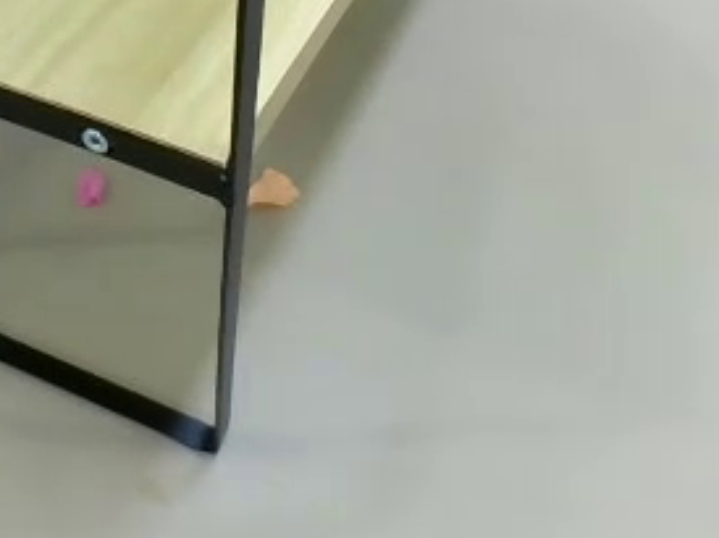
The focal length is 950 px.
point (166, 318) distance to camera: 0.385 metres.
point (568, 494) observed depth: 0.369 metres.
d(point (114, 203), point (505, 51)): 0.237 metres.
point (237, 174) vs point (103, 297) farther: Point (103, 297).
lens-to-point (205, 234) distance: 0.414 metres.
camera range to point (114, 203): 0.416 metres.
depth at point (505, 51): 0.521 metres.
